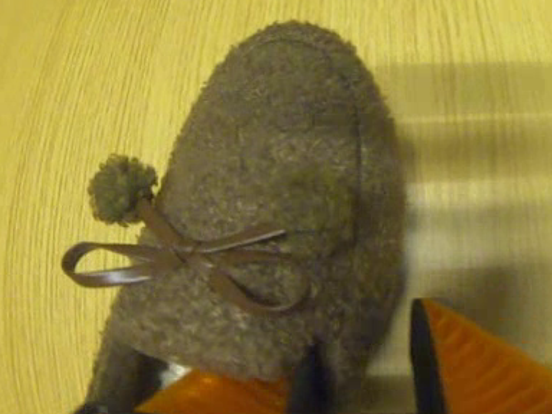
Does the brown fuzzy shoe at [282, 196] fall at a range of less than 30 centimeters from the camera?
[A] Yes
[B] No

[A]

